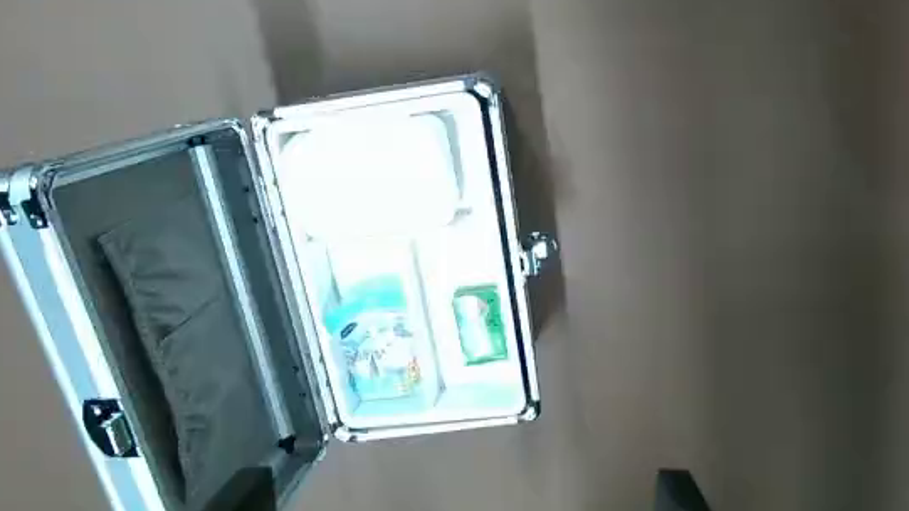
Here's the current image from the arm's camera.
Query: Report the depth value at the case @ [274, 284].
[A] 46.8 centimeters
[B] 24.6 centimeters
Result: [A] 46.8 centimeters
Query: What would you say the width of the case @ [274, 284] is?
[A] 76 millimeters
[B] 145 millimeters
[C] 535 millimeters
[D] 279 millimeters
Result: [D] 279 millimeters
